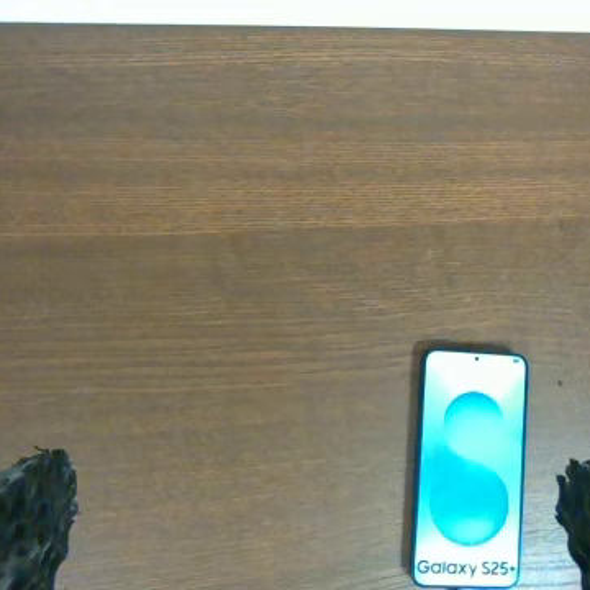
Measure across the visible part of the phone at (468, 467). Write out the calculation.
True size ≈ 7.7 cm
Edges: (416, 466), (524, 470)
Apparent size = √((524 − 416)² + (470 − 466)²) = 108 px
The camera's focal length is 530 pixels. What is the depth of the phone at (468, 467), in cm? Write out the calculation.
Depth = focal length × true size ÷ apparent size = 530 × 7.7 ÷ 108 = 37.8 cm
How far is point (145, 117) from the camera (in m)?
0.365
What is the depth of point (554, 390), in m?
0.387
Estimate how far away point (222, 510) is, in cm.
34.8
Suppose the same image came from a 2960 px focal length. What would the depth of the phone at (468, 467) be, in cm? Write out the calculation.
Depth = focal length × true size ÷ apparent size = 2960 × 7.7 ÷ 108 = 211.0 cm
